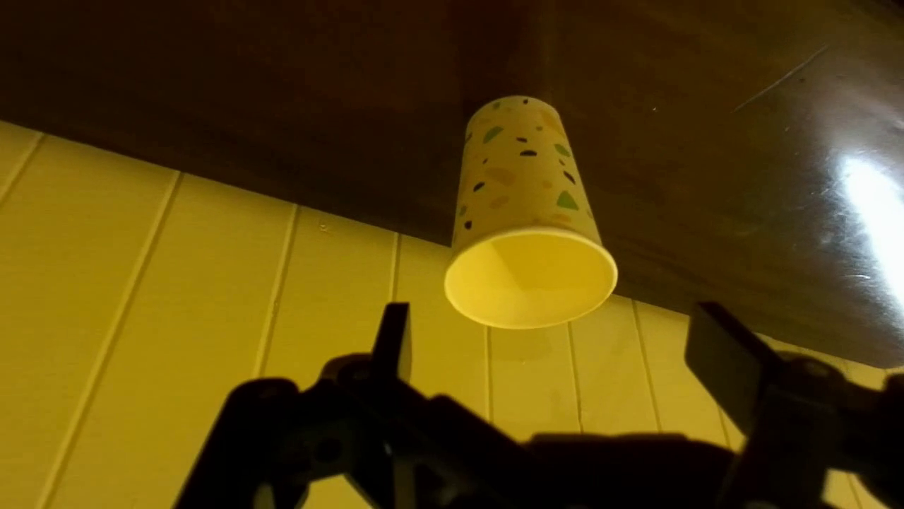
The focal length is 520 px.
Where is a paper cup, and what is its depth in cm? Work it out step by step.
Position in the image: (532, 274)
Edges: (470, 121), (548, 325)
Apparent span = sqrt((548 - 470)**2 + (325 - 121)**2) = 218 px
Actual span ~ 12.6 cm
Depth = focal length * actual span / apparent span = 520 * 12.6 / 218 = 30.1 cm
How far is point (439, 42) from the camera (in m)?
0.266
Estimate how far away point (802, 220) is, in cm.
38.8
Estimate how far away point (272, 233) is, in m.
0.375
